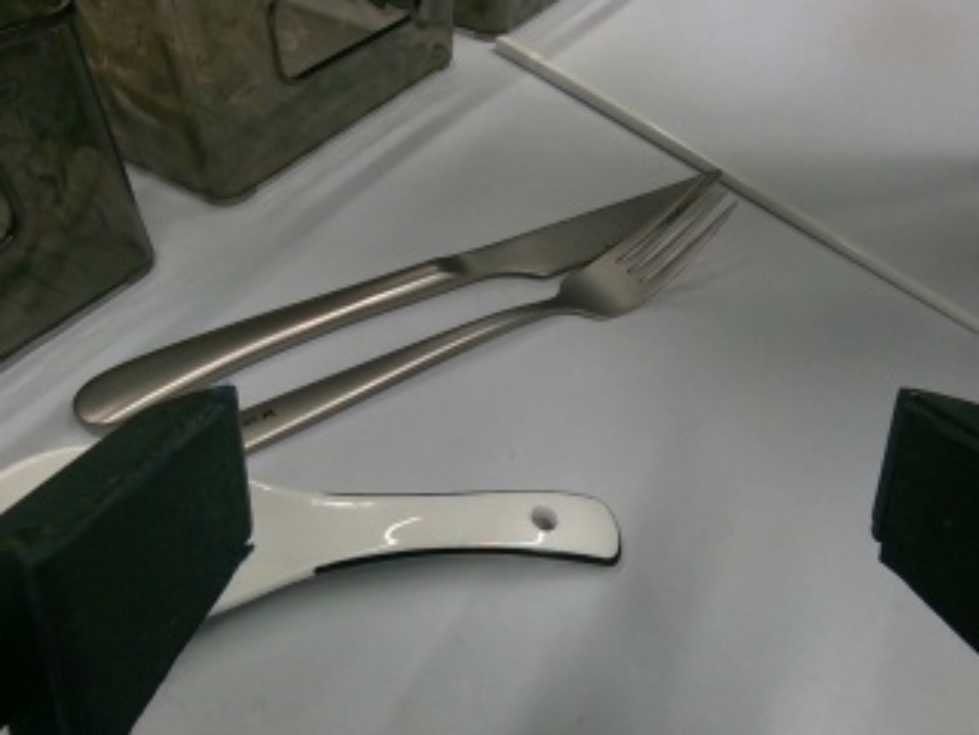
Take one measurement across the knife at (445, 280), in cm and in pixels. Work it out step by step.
Physical size ≈ 19.6 cm
Endpoints: (74, 406), (657, 210)
Size in the image = √((657 − 74)² + (406 − 210)²) = 615 px
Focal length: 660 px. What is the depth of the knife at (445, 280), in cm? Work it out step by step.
Depth = focal length × physical size / size in the image = 660 × 19.6 / 615 = 21.0 cm
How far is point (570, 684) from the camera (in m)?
0.136
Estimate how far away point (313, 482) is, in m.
0.163
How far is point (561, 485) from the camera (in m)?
0.168
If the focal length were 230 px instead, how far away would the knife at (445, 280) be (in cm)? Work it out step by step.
Depth = focal length × physical size / size in the image = 230 × 19.6 / 615 = 7.3 cm
